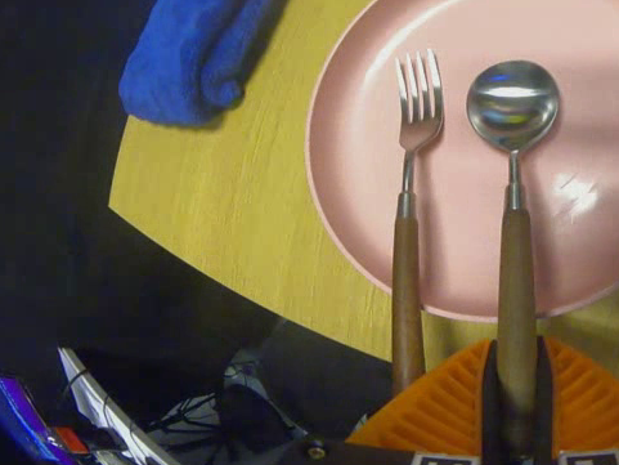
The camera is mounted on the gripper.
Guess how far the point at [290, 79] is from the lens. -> 273 mm.
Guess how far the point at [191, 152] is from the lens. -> 344 mm.
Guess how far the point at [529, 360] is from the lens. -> 109 mm.
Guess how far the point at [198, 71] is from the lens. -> 274 mm.
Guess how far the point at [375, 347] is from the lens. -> 214 mm.
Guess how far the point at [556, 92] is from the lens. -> 144 mm.
